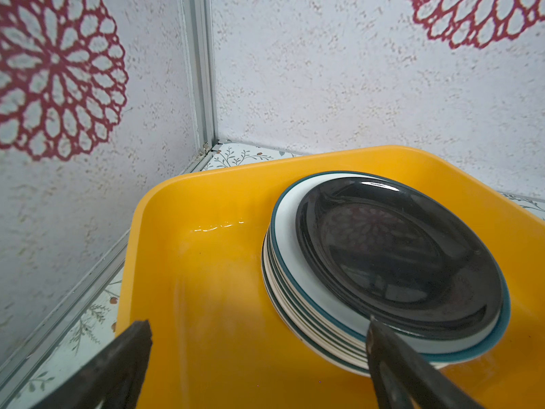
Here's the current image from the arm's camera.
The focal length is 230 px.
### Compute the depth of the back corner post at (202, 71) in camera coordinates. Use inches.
16 inches.

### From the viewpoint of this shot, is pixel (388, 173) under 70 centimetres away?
Yes.

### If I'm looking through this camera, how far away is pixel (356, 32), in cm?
34 centimetres.

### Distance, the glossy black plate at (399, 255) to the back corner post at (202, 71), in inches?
16 inches.

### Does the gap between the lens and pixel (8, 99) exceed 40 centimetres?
No.

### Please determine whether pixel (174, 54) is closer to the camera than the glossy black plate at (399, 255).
No.

